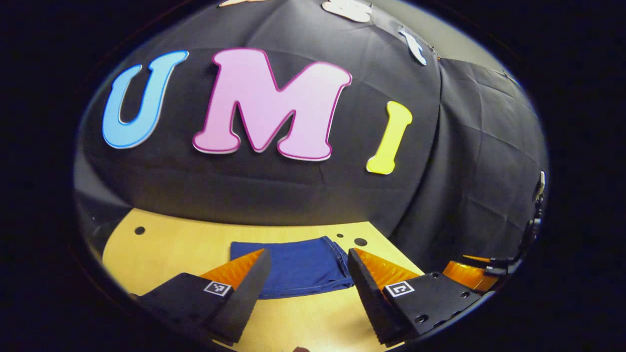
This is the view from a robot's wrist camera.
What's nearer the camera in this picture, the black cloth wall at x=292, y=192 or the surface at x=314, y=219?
The black cloth wall at x=292, y=192
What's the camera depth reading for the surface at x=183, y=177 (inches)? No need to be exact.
14 in
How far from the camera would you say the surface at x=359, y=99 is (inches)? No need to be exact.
16 in
